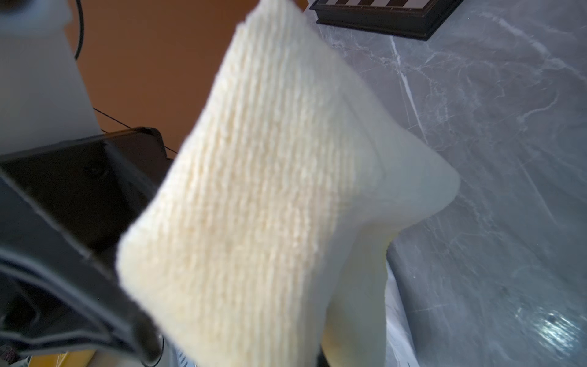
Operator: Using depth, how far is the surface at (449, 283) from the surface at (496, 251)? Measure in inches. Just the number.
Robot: 2.0
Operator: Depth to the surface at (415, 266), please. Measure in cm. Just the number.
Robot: 22.4
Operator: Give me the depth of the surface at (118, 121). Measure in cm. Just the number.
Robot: 52.3
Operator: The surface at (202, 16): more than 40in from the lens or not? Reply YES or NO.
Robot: NO.
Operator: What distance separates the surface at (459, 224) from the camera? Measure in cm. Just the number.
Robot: 21.6
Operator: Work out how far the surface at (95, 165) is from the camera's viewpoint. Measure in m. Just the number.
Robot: 0.101
